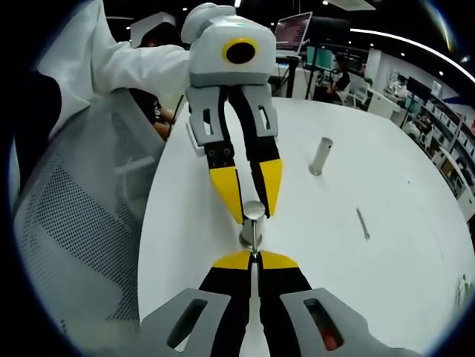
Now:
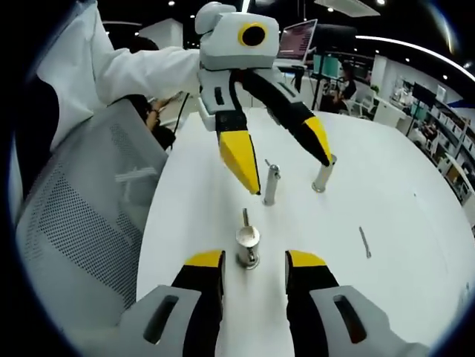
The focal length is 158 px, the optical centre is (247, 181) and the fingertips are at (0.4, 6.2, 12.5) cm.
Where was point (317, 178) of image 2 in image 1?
[313, 162]
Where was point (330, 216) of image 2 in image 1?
[327, 197]
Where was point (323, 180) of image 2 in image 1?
[320, 163]
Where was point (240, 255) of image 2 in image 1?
[243, 234]
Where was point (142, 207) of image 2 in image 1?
[140, 198]
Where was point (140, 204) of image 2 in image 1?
[138, 195]
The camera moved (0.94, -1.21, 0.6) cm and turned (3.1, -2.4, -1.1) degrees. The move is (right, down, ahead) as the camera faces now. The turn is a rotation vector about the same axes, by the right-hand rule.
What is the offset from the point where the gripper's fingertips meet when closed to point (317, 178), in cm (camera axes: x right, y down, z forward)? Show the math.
Match in image 1: (313, 162)
Lens distortion: small
Corrected for the turn = (313, 162) rotated by (-3.1, 2.4, 1.1) degrees = (321, 172)
Disparity in y = 172 - 178 = -6 px, too small to triangulate
Depth by eye: about 24.0 cm
Right of the camera: about 11.4 cm
Down from the camera: about -0.5 cm
Offset = (right, down, depth) - fingertips = (11.4, -0.5, 24.0) - (0.4, 6.2, 12.5) = (11.0, -6.7, 11.5) cm
Between the fingers? no
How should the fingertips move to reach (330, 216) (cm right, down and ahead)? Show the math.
Match in image 1: (327, 197)
Lens distortion: too large to triangulate
Depth by eye: about 20.9 cm
Right of the camera: about 12.5 cm
Down from the camera: about 5.1 cm
Offset = (right, down, depth) - fingertips = (12.5, 5.1, 20.9) - (0.4, 6.2, 12.5) = (12.1, -1.1, 8.4) cm
Between the fingers? no
